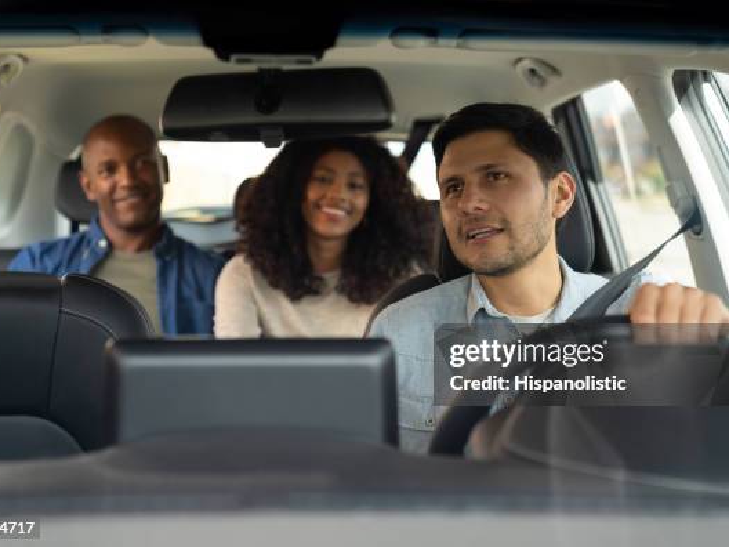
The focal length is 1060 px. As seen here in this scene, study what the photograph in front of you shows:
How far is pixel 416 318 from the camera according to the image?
1.28 m

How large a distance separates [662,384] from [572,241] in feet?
0.73

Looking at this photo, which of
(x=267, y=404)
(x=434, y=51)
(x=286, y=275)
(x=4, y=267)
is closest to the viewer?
(x=267, y=404)

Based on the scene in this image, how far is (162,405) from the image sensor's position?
0.99 meters

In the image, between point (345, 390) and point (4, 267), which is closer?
point (345, 390)

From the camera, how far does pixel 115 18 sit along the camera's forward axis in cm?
112

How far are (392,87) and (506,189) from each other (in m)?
0.57

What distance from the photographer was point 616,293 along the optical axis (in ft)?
3.89

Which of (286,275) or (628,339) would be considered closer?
(628,339)

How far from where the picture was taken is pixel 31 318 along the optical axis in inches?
65.5

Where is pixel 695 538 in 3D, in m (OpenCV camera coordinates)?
(0.27, 0.22, 0.87)

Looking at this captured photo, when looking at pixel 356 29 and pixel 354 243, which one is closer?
pixel 356 29

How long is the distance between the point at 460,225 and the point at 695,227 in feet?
0.92

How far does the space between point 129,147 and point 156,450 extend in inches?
59.3

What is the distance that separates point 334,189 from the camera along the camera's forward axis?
2.15m

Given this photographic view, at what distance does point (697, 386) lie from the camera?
3.61 feet

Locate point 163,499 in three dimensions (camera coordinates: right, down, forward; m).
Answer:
(-0.16, 0.18, 0.86)

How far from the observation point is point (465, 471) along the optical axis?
0.95m

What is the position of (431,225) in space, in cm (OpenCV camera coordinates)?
(9, -6, 140)

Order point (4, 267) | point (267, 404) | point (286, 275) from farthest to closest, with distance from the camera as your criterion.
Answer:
1. point (286, 275)
2. point (4, 267)
3. point (267, 404)

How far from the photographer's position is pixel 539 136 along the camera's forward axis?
1.23m

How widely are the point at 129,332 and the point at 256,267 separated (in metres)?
0.66

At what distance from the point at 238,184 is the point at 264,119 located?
429 millimetres
